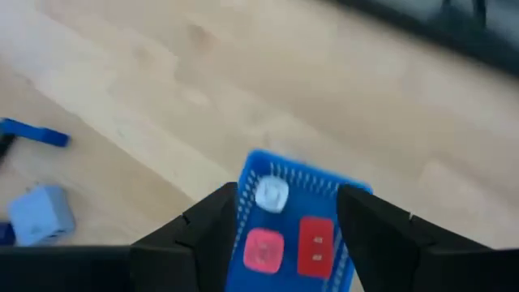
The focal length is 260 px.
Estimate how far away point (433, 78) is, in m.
0.292
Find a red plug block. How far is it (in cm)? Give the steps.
Pixel: (316, 227)
Opposite edges: (298, 247), (332, 247)
Size in pixels = 332 − 298 = 34 px
Physical size ≈ 2.7 cm
Distance from the camera = focal length × physical size / size in pixels = 260 × 2.7 / 34 = 20.6 cm
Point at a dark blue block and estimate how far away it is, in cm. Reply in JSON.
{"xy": [44, 135], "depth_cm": 29.8}
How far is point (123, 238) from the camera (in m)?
0.289
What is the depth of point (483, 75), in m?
0.286
